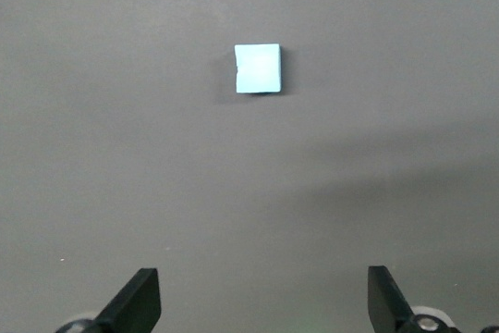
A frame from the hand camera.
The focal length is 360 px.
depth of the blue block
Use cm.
47.9 cm or so.
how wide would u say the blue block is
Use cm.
Something like 5.7 cm.
